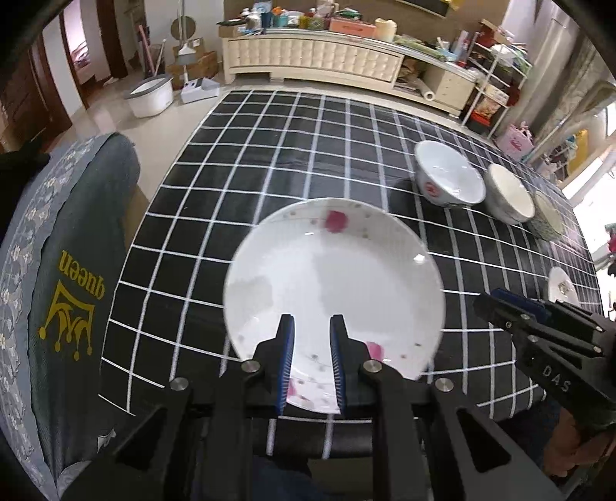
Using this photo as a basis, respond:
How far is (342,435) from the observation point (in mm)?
165

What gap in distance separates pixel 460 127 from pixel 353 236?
69.41 inches

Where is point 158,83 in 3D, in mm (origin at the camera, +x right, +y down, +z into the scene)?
(-892, -1016, 857)

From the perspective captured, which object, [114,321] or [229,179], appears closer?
[114,321]

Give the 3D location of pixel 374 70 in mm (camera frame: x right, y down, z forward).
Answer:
(399, -1194, 1109)

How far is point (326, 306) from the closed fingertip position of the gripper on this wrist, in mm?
80

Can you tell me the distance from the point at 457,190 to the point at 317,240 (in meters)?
0.23

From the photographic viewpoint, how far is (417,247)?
0.20 meters

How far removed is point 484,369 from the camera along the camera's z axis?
7.78 inches

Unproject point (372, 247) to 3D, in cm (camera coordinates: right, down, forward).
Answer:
(5.9, -1.1, 22.6)

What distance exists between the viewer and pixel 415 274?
0.21 m

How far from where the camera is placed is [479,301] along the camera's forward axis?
14.0 cm

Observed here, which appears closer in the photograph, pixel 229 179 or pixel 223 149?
pixel 229 179

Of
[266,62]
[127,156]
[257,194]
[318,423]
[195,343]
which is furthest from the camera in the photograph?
[266,62]

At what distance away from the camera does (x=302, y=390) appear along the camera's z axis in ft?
0.52

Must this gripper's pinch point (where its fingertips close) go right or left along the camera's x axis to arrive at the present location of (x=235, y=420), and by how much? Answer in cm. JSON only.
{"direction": "left", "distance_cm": 2.1}

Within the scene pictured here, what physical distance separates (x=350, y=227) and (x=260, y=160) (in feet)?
0.53

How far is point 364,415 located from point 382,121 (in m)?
0.45

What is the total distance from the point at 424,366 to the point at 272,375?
14.0 cm

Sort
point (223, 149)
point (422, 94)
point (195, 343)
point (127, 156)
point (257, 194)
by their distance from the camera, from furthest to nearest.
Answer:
point (422, 94)
point (127, 156)
point (223, 149)
point (257, 194)
point (195, 343)

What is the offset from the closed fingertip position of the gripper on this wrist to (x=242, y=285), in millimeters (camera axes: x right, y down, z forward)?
(-56, -13, 54)

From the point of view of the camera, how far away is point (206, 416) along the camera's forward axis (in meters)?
0.06

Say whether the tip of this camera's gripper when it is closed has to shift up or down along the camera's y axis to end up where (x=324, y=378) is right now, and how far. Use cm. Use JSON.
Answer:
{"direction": "down", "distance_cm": 6.3}

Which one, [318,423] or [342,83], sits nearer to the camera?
[318,423]

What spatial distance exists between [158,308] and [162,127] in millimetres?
1272

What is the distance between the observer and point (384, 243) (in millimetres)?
221

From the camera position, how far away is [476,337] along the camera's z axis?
215 mm
